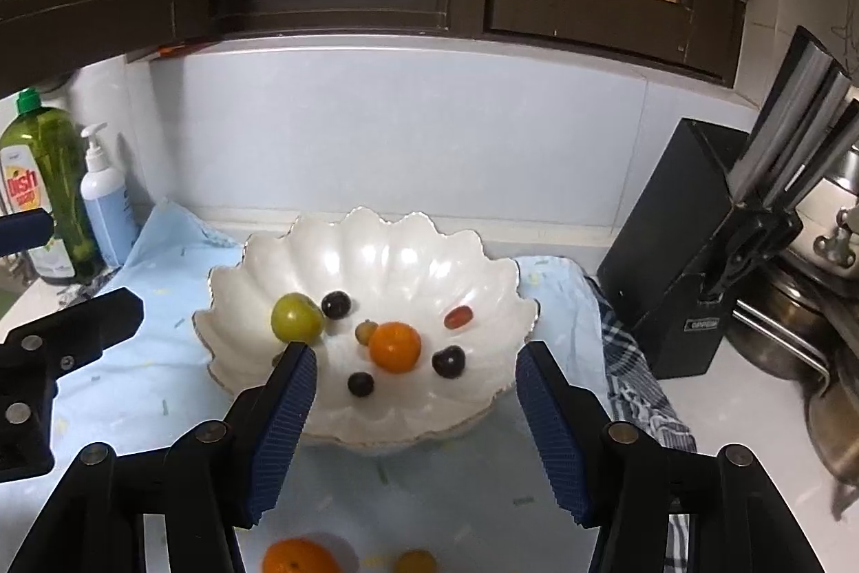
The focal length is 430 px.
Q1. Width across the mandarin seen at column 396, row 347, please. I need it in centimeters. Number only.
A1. 4.4

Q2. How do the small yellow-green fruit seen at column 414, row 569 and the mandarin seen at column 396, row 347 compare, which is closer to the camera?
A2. small yellow-green fruit

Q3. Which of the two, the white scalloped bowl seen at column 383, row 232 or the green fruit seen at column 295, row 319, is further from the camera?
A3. white scalloped bowl

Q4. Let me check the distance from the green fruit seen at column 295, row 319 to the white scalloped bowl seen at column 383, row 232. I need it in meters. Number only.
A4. 0.149

